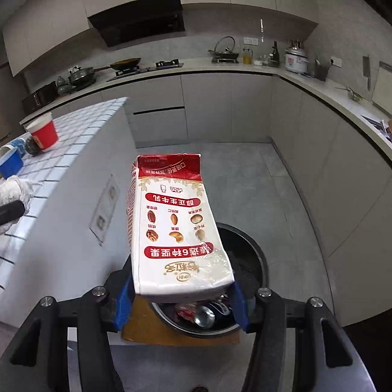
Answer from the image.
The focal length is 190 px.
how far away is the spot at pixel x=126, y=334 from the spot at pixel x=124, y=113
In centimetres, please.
That's roughly 69.9 centimetres.
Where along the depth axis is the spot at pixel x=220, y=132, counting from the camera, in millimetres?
1768 millimetres from the camera.
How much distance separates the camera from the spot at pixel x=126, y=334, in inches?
That's 16.4 inches.
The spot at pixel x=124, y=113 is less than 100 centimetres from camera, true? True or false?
true
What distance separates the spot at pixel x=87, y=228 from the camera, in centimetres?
It's roughly 35.1 centimetres from the lens.
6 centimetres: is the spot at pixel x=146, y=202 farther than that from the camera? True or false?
true
